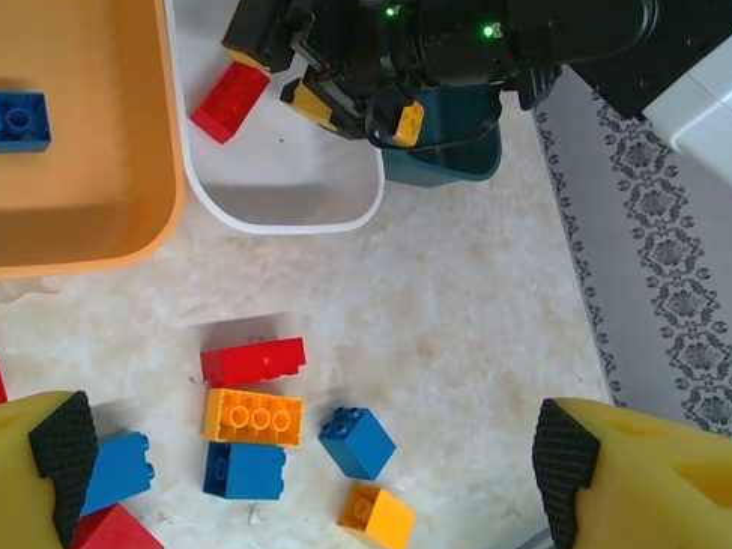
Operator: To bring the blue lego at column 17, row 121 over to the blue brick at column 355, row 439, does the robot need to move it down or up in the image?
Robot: down
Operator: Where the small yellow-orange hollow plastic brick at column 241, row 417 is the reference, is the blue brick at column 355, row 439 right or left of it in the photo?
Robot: right
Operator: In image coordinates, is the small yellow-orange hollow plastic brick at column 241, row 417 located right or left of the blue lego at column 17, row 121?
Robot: right
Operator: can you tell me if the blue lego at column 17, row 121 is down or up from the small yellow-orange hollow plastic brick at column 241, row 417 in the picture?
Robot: up
